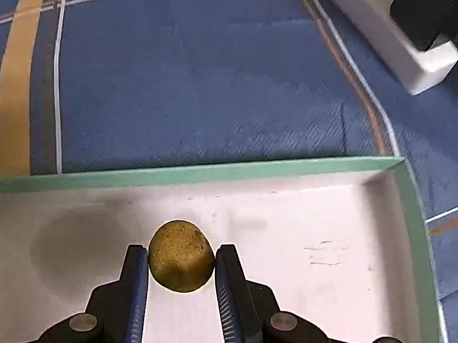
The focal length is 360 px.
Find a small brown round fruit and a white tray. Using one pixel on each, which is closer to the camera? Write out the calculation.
Small brown round fruit: pixel (180, 251), depth ≈ 11.2 cm
White tray: pixel (334, 232), depth ≈ 17.3 cm
Comparison: 11.2 < 17.3
Closer to the camera: small brown round fruit
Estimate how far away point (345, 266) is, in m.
0.165
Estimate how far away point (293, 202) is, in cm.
18.1
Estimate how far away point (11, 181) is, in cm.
17.1
